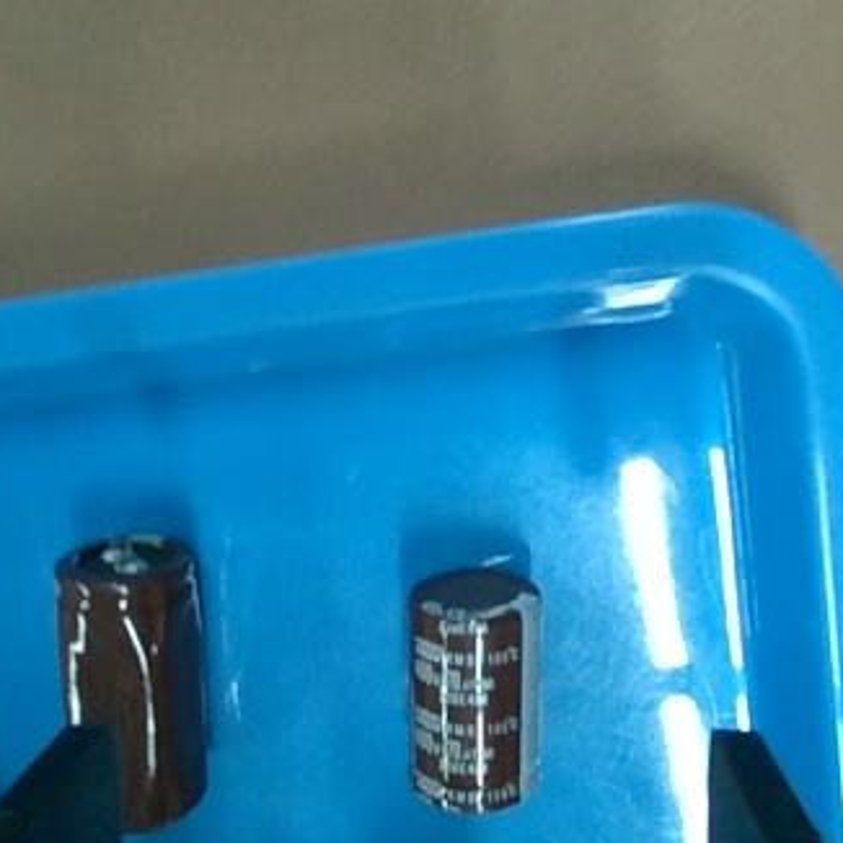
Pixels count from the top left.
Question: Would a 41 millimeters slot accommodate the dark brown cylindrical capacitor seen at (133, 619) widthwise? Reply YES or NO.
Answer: YES.

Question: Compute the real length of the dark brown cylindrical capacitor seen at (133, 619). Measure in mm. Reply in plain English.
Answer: The longest side of the dark brown cylindrical capacitor seen at (133, 619) is approximately 66 millimeters.

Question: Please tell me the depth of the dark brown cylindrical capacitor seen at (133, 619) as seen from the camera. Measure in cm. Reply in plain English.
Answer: The dark brown cylindrical capacitor seen at (133, 619) has a depth from the camera of 21.6 centimeters.

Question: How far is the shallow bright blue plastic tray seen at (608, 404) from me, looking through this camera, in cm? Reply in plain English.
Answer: From the viewpoint of this photo, the shallow bright blue plastic tray seen at (608, 404) is 22.7 centimeters away.

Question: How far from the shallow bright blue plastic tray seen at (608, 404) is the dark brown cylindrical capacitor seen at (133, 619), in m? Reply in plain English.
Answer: From the dark brown cylindrical capacitor seen at (133, 619) to the shallow bright blue plastic tray seen at (608, 404) it is 0.115 meters.

